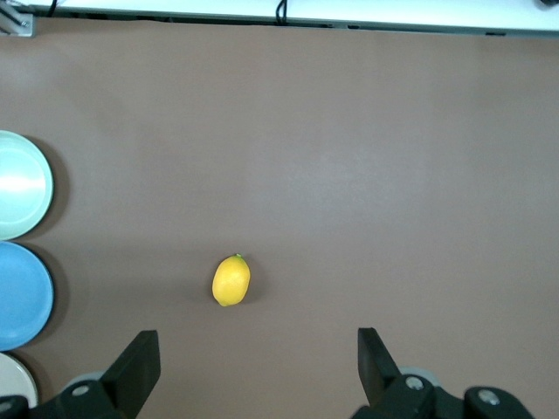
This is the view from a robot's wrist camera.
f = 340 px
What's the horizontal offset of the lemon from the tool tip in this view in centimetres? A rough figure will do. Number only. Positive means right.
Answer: -7
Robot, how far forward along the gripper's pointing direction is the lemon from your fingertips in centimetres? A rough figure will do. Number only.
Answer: 40
